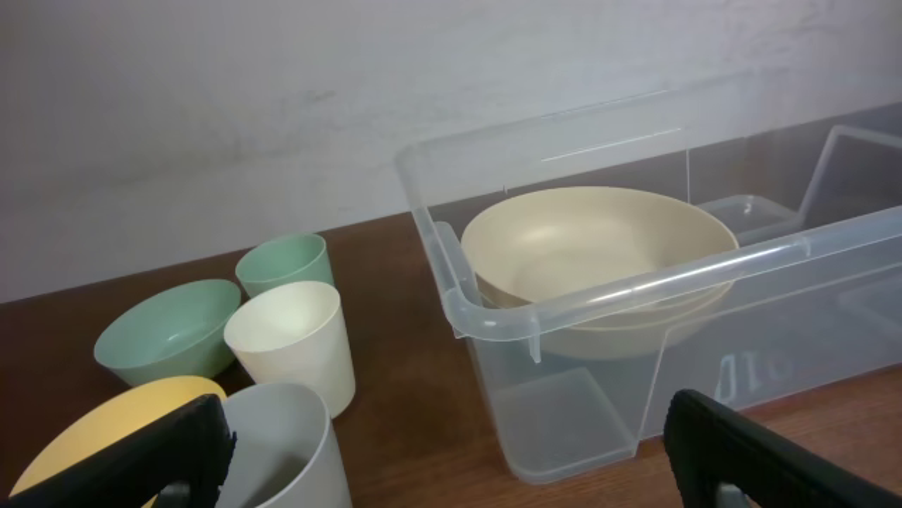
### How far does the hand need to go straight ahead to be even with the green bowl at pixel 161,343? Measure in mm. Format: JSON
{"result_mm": 280}

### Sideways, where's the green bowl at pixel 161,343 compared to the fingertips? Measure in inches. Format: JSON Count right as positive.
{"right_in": -10.9}

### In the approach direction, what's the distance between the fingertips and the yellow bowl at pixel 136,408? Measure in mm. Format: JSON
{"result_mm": 164}

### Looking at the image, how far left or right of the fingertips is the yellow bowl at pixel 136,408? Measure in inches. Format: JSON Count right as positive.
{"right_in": -8.6}

